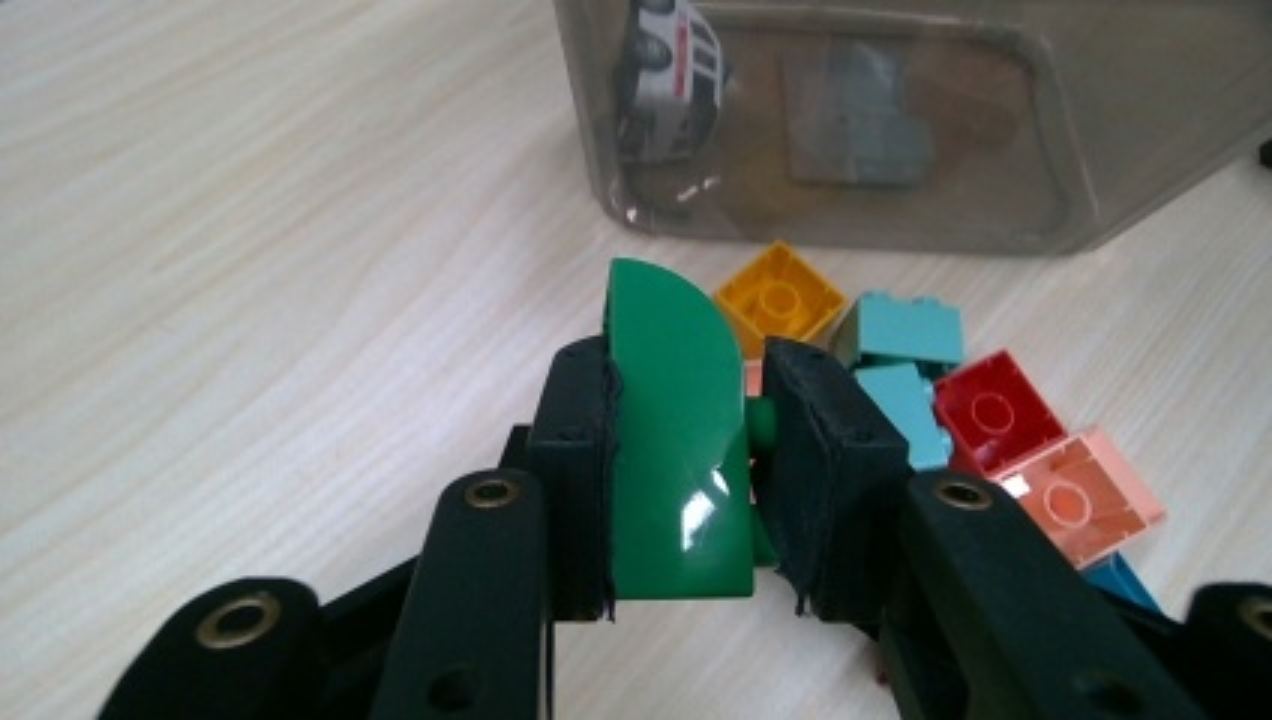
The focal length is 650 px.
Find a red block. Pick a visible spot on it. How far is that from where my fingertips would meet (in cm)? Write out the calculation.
Where the fingertips would meet: at (691, 403), depth ~ 11.4 cm
Red block: at (1000, 409), depth ~ 20.1 cm
Ahead = object depth - fingertip depth = 20.1 - 11.4 = 8.7 cm
Right of the fingertips ~ 10.4 cm
Down from the fingertips ~ 0.8 cm
Straight-line distance = sqrt(ahead**2 + right**2 + down**2) = sqrt(8.7**2 + 10.4**2 + 0.8**2) = 13.6 cm
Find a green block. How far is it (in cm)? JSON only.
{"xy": [676, 436], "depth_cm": 10.0}
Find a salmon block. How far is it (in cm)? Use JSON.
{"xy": [1075, 499], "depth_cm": 19.1}
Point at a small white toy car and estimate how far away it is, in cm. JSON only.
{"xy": [670, 73], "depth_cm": 22.2}
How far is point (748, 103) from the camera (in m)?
0.219
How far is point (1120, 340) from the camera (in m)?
0.233
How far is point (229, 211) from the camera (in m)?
0.250
